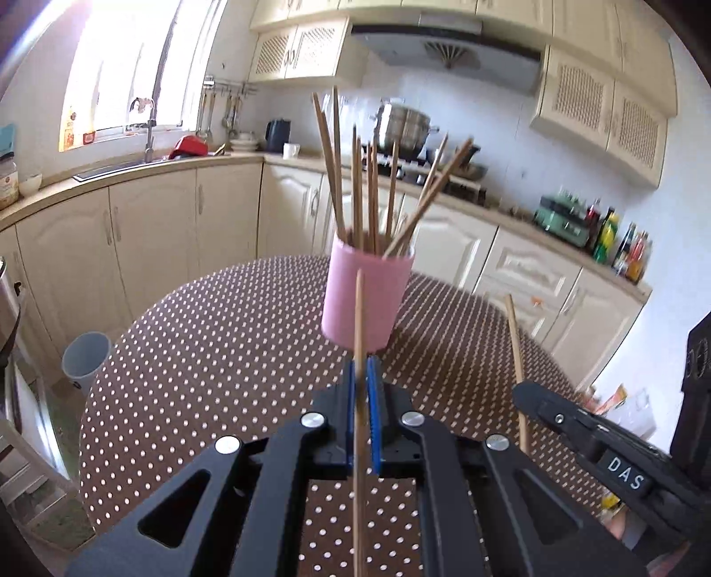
Measured from the camera, the farther of the dotted worktop at (200, 333) and pixel (481, 322) is pixel (481, 322).
The estimated distance from the dotted worktop at (200, 333) to pixel (152, 209) is 98.7 cm.
The estimated distance from pixel (548, 253) to pixel (585, 329) is 41.3 cm.
The scene depth at pixel (152, 209) is 84.7 cm.
The depth of pixel (548, 253) exceeds that of pixel (150, 458) by 75.4 cm.
From the camera, pixel (379, 71) is more distant than pixel (273, 400) by 110.8 cm.
The actual distance between pixel (379, 71) and pixel (150, 458) is close to 199.6 cm.
Seen from the camera, pixel (585, 329) lies at a depth of 90.0 cm.
